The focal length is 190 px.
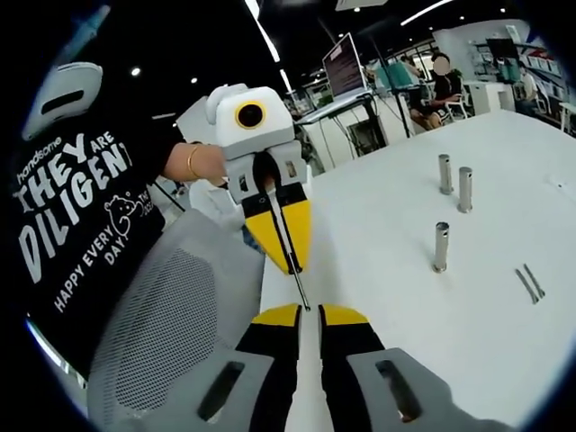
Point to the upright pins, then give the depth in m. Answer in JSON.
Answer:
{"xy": [439, 247], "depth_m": 0.151}

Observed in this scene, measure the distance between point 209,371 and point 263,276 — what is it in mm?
290

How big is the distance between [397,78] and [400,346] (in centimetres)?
189.0

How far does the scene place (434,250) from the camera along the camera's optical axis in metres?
0.191

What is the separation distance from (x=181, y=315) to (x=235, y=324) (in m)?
0.085

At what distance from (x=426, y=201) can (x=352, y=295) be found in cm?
19.7

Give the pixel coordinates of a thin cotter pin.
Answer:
(300, 286)

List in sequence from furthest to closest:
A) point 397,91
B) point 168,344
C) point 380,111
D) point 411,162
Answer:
point 380,111 > point 397,91 > point 411,162 > point 168,344

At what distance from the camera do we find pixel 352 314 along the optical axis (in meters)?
0.090

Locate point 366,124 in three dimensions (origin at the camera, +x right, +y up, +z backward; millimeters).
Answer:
(846, 1212, -2111)

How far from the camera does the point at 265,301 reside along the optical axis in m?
0.254

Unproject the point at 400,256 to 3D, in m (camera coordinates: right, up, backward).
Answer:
(0.126, -0.046, -0.215)

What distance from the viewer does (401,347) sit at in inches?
5.03

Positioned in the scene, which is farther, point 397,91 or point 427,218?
point 397,91

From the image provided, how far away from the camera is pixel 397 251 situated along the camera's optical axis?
222 millimetres

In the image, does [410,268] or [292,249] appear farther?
[410,268]

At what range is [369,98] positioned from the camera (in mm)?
509

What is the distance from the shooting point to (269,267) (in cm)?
31.5

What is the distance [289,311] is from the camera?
0.317ft
